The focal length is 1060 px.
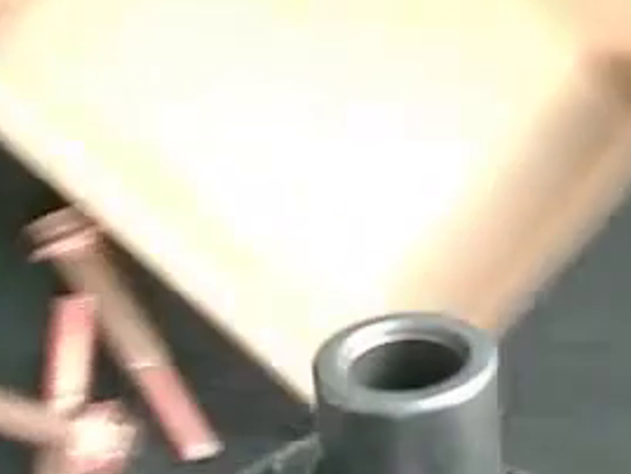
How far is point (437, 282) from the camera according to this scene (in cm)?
31.8

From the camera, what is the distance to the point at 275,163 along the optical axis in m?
0.317

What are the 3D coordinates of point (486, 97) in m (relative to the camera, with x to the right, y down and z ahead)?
(0.053, -0.043, 0.329)

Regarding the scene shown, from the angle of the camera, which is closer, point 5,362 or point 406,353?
point 406,353

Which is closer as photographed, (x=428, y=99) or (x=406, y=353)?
(x=406, y=353)

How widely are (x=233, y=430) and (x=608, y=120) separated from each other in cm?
15.1

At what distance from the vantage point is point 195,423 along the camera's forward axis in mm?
295

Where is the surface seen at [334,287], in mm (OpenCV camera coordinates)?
(5, 15, 313)

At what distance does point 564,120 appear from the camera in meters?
0.332

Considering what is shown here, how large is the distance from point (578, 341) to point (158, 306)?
128mm

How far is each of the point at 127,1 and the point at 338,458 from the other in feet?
0.755

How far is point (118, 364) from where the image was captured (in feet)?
0.998

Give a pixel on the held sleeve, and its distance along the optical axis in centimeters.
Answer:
(406, 411), 10.7 centimeters

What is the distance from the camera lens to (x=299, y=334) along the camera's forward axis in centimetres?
30.8

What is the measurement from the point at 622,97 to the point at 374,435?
0.253 meters

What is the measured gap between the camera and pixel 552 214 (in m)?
0.327

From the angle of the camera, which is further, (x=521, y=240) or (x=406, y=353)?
(x=521, y=240)

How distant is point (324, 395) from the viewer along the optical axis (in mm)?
113
